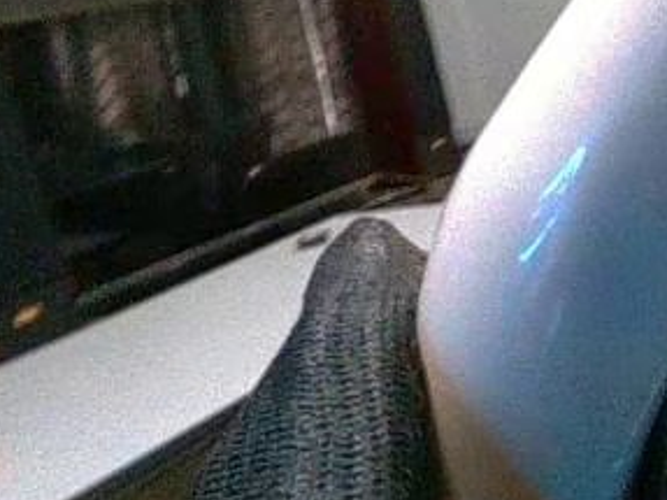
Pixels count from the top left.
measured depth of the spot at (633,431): 6.8 cm
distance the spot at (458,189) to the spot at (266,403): 2.3 cm
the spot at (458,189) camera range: 7.6 cm
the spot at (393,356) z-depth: 7.3 cm
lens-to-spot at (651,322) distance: 6.6 cm
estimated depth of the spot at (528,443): 7.0 cm
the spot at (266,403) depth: 6.9 cm
